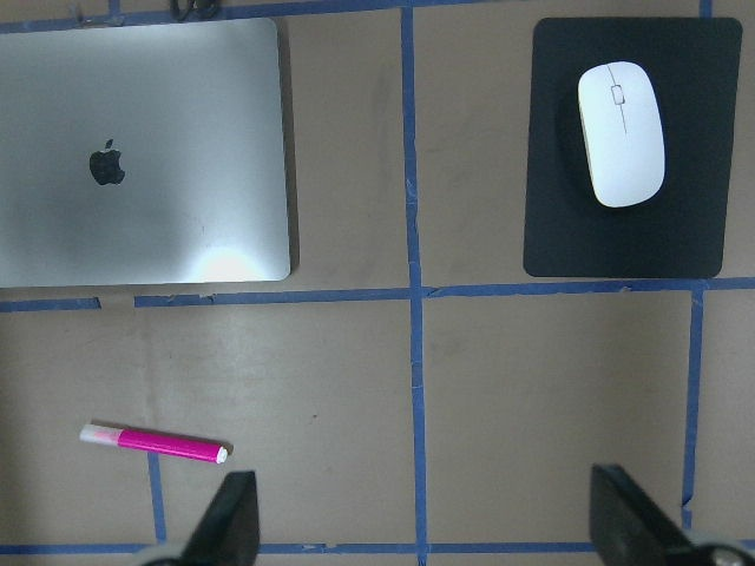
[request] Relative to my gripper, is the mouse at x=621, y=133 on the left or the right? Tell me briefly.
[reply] The mouse at x=621, y=133 lies to the gripper's right.
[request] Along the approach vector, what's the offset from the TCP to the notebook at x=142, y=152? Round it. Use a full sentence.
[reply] Projected onto the approach axis, the distance from the fingertips to the notebook at x=142, y=152 comes to 32 cm.
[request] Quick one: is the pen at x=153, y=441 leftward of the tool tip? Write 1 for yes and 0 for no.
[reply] 1
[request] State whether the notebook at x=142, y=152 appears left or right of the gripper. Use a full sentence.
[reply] With respect to the fingers, the notebook at x=142, y=152 is located on the left.
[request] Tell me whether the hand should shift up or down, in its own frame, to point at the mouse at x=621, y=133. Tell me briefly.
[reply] Move up.
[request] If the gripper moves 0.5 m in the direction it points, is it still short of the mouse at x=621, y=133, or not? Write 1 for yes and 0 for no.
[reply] 0
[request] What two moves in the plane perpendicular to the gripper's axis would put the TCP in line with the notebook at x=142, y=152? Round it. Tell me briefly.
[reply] You'd move 21 cm to the left and 13 cm up.
